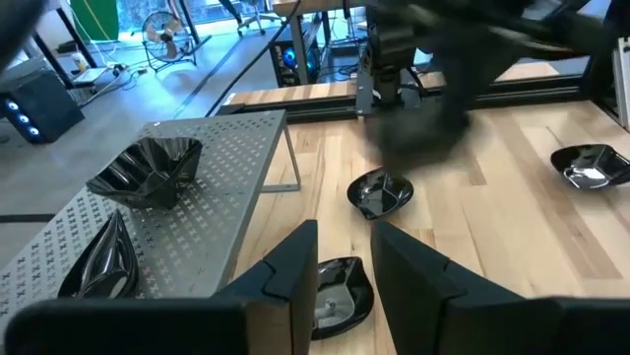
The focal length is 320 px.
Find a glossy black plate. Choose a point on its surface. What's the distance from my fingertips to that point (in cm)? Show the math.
Where the fingertips would meet: pixel (346, 236), depth ~ 11.0 cm
Glossy black plate: pixel (167, 162), depth ~ 36.1 cm
Forward = object depth - fingertip depth = 36.1 - 11.0 = 25.1 cm
Right of the fingertips ~ -18.0 cm
Down from the fingertips ~ -4.0 cm
Total distance = sqrt(forward**2 + right**2 + down**2) = sqrt(25.1**2 + (-18.0)**2 + (-4.0)**2) = 31.1 cm
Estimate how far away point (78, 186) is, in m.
2.06
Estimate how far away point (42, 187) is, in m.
2.12
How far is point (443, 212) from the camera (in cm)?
43.1
